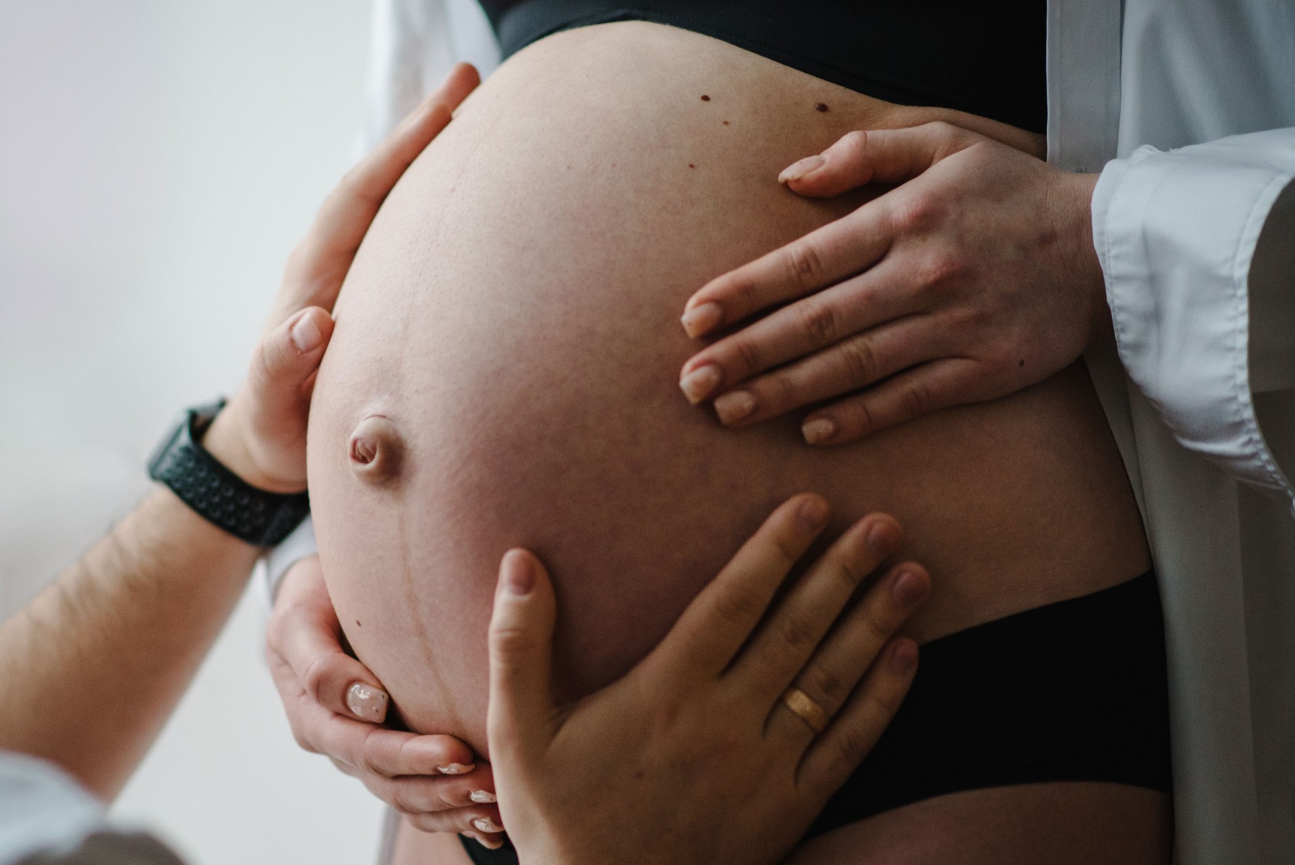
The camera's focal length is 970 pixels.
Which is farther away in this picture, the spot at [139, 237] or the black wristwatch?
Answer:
the spot at [139, 237]
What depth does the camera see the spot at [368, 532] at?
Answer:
268mm
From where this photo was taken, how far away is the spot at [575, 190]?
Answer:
269mm
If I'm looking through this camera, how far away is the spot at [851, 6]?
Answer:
285mm
